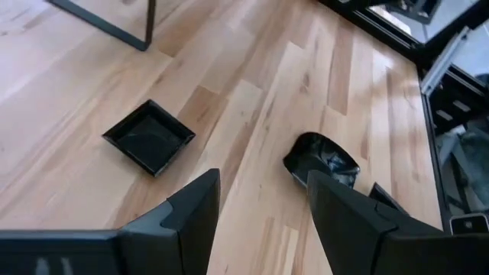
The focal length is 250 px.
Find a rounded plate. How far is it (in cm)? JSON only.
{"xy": [321, 160], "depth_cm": 29.2}
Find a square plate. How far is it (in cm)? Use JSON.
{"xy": [149, 137], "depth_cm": 24.8}
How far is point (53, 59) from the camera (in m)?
0.255
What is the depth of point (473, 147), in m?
1.877
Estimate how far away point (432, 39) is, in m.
0.554
